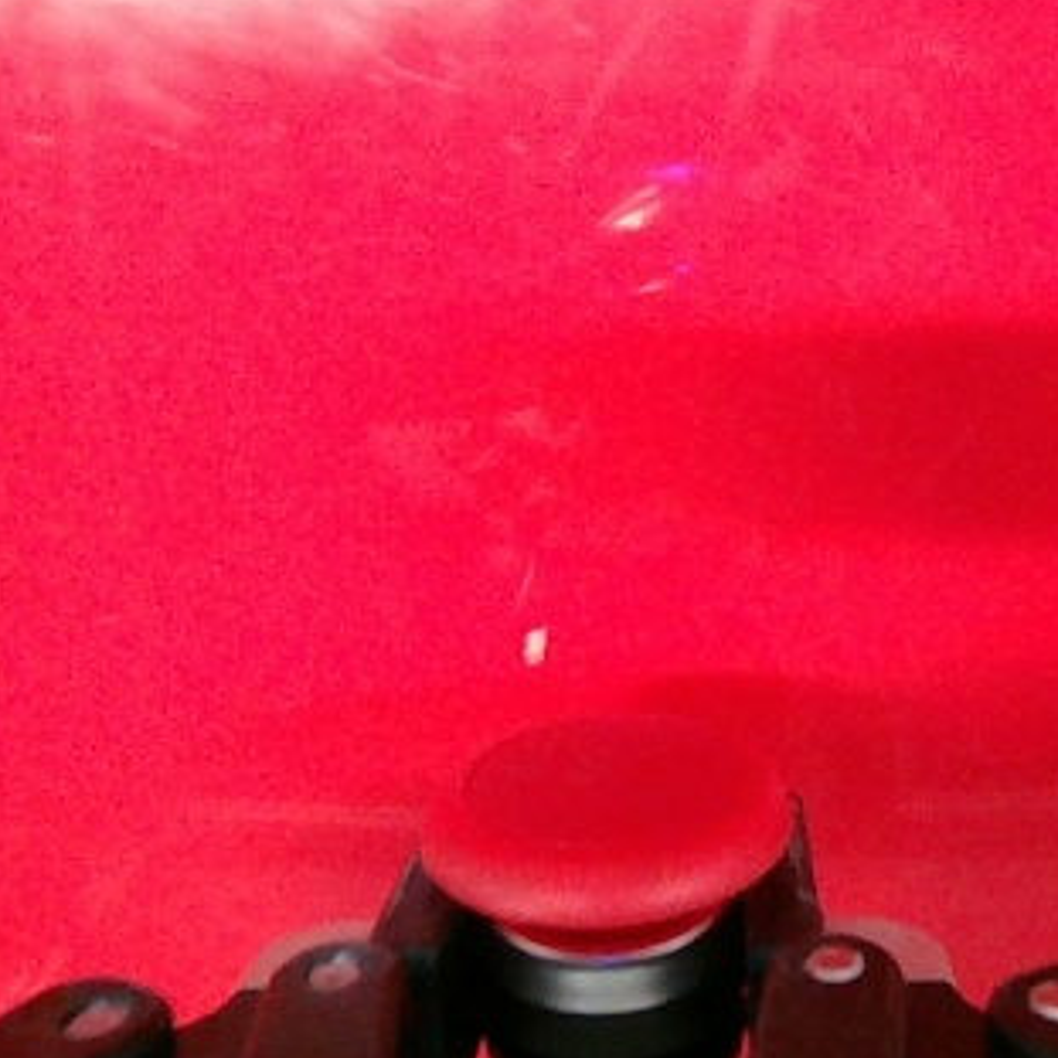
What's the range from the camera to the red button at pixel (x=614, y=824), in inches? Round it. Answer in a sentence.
The distance between the lens and the red button at pixel (x=614, y=824) is 5 inches.
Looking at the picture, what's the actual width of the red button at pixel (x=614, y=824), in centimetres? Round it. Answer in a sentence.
The width across the red button at pixel (x=614, y=824) works out to 4 centimetres.
